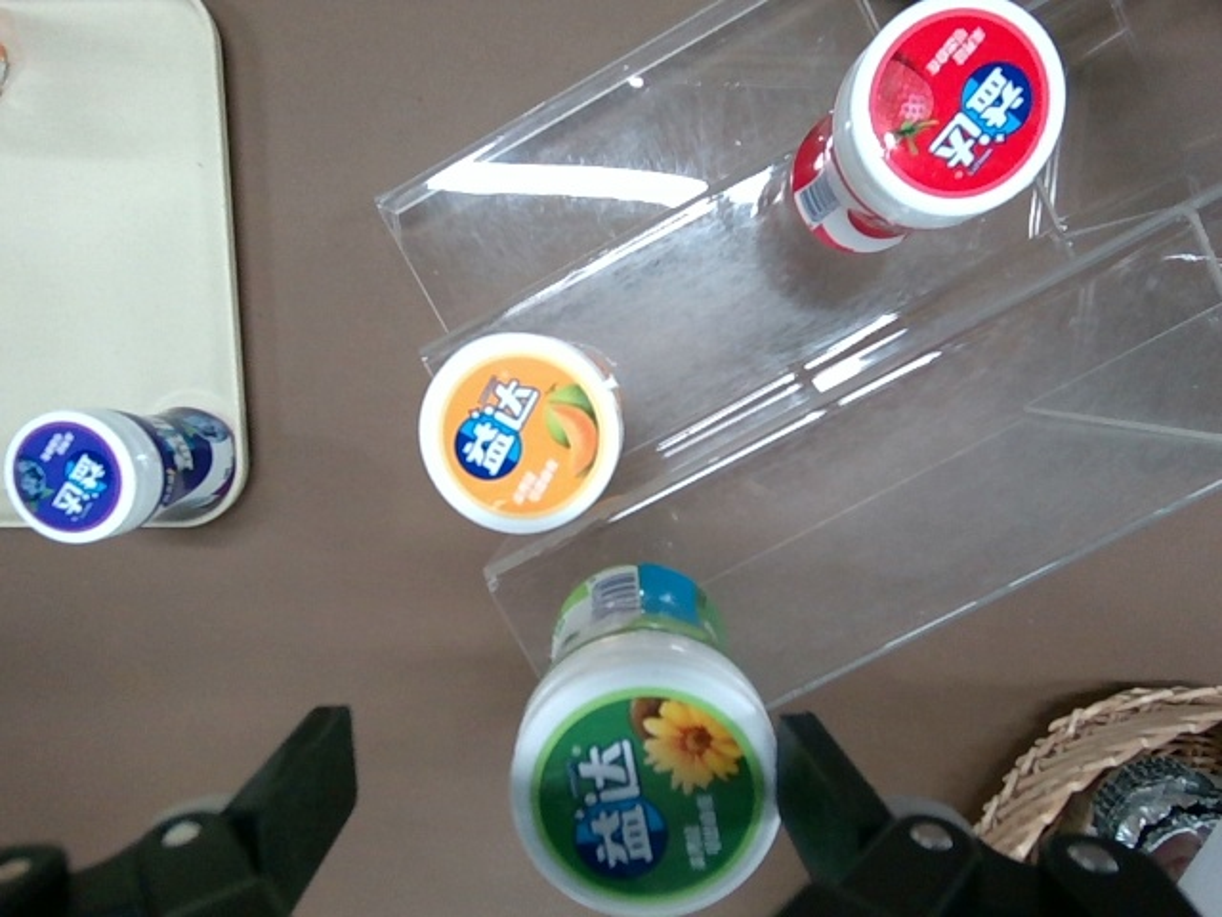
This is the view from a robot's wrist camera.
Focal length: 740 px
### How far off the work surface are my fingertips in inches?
8.6

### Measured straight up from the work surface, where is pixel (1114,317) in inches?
5.7

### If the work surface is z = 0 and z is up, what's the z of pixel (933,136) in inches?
6.7

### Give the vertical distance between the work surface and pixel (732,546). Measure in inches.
5.5

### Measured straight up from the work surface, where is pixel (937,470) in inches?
5.6

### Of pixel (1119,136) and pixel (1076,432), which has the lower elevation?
pixel (1119,136)

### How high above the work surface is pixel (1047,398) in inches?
5.7

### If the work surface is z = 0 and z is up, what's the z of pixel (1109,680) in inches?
0.0

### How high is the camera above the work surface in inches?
14.4

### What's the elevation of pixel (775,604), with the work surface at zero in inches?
5.6

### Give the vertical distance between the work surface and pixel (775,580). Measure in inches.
5.6

